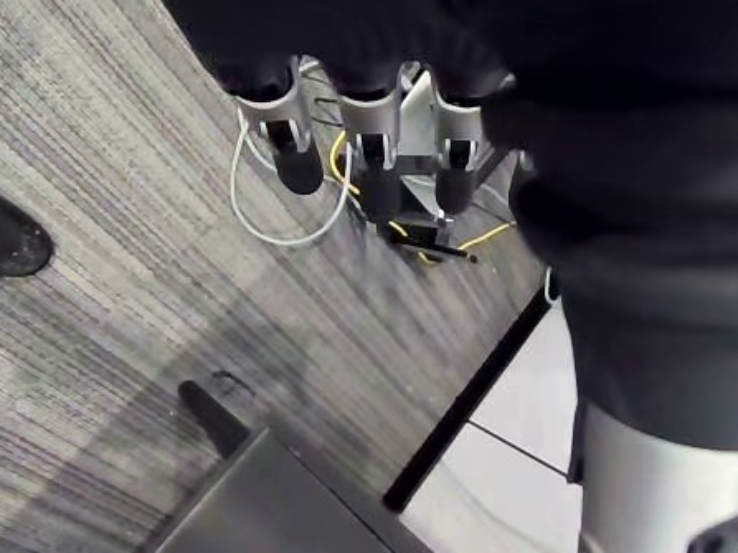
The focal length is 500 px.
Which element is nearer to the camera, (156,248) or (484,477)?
(156,248)

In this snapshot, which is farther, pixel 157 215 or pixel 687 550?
pixel 157 215

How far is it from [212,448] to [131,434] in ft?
0.33

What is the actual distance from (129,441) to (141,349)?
11.3 cm

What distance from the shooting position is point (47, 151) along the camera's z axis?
1.800 ft

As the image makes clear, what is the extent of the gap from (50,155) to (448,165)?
53.2 centimetres

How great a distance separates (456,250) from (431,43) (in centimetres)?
74.6

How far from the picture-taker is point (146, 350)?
2.060ft

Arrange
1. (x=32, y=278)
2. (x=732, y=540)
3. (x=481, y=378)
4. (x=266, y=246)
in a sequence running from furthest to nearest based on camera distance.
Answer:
(x=481, y=378) → (x=266, y=246) → (x=32, y=278) → (x=732, y=540)

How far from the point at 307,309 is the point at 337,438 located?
220 mm

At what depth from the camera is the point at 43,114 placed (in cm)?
54.2

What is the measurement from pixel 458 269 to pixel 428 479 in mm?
366

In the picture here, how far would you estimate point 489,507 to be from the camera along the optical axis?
0.75 m

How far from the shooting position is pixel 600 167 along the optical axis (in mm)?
48

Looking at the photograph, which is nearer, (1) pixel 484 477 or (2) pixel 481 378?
(1) pixel 484 477

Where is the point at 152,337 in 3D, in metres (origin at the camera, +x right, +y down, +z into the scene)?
(-0.252, 0.073, 0.631)

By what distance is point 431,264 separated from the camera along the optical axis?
0.83 metres

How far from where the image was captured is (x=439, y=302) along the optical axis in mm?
858

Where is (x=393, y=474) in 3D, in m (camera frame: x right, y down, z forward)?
(0.045, 0.349, 0.869)

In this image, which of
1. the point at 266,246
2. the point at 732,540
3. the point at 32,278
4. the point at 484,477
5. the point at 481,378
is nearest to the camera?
the point at 732,540

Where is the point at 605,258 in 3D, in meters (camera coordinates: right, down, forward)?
(0.025, -0.002, 0.049)

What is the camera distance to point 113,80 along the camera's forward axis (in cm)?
56.5

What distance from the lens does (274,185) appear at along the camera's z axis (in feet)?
2.21
